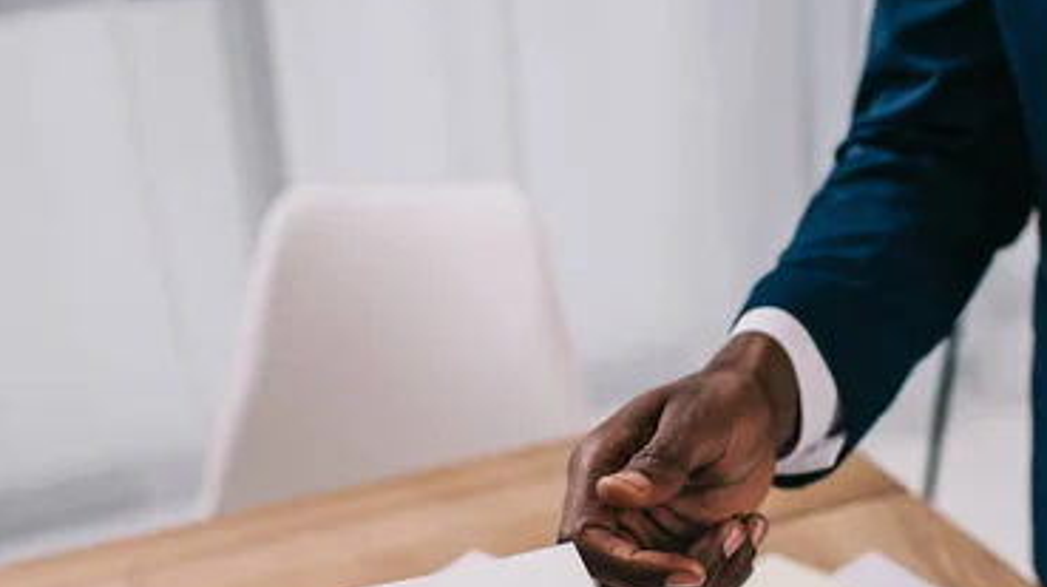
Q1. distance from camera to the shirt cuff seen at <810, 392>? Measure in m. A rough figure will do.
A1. Approximately 1.2 metres.

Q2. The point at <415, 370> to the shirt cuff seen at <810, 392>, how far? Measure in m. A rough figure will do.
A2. Approximately 0.4 metres.

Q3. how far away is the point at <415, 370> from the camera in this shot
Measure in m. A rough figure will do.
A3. Approximately 1.6 metres.

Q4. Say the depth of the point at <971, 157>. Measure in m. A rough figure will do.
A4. Approximately 1.3 metres.

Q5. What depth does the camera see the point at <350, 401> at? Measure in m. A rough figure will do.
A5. Approximately 1.6 metres.

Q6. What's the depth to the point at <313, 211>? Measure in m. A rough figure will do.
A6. Approximately 1.5 metres.

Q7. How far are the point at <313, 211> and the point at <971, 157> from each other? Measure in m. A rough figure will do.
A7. Approximately 0.5 metres.

